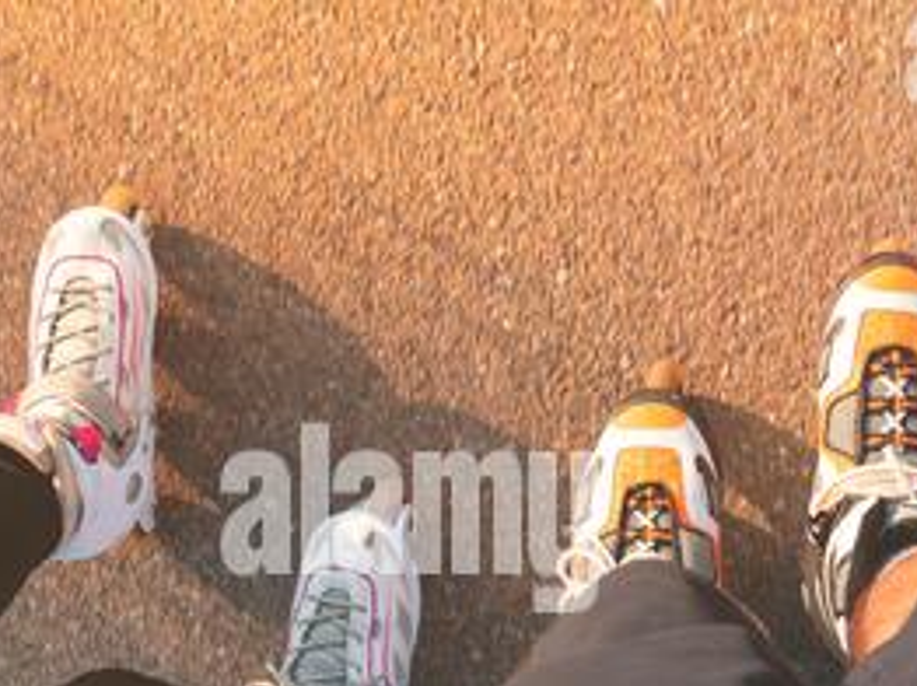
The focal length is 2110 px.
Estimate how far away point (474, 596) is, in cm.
152.8
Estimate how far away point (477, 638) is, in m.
1.523
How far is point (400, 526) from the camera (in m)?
1.518
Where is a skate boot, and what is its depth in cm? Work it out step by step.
Pixel: (887, 435)
Edges: (848, 659), (911, 257)
Span in pixels = √((911 − 848)² + (659 − 257)²) = 407 px
True span ≈ 28.0 cm
Depth = focal length × true span ÷ span in pixels = 2110 × 28.0 ÷ 407 = 145.2 cm
